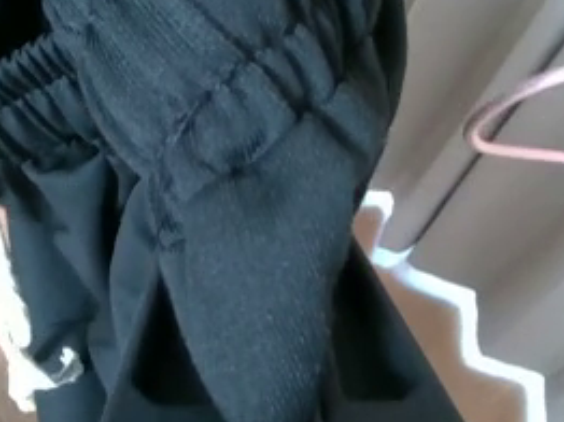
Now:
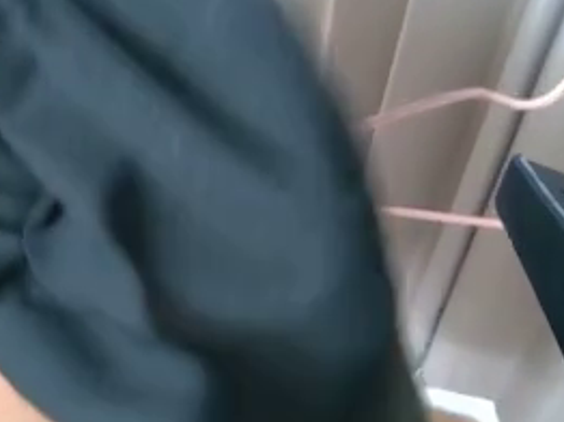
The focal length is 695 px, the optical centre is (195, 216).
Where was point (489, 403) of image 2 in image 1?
[474, 294]
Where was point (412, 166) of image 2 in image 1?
[448, 48]
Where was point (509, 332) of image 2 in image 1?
[513, 230]
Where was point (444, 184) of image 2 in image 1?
[480, 71]
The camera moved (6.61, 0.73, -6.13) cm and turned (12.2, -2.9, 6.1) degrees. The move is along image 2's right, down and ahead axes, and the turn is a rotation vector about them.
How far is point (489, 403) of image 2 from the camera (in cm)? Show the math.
In image 1: (474, 294)
Lens distortion: small
With the camera's turn undone = (474, 294) rotated by (-12.2, 2.9, -6.1) degrees = (545, 418)
Shift in x = 545 - 489 = 56 px
Pixels from centre = 545 - 195 = 350 px
Depth = (focal length * move right - pixels from centre * move ahead) / shift = (695 * 6.61 - 350 * (-6.13)) / 56 = (4593.95 - (-2145.5)) / 56 = 6739.45 / 56 = 120.3 cm
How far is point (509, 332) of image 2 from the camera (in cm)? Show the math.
In image 1: (513, 230)
Lens distortion: small
With the camera's turn undone = (513, 230) rotated by (-12.2, 2.9, -6.1) degrees = (572, 345)
Shift in x = 572 - 509 = 63 px
Pixels from centre = 572 - 195 = 377 px
Depth = (focal length * move right - pixels from centre * move ahead) / shift = (695 * 6.61 - 377 * (-6.13)) / 63 = (4593.95 - (-2311.01)) / 63 = 6904.96 / 63 = 109.6 cm
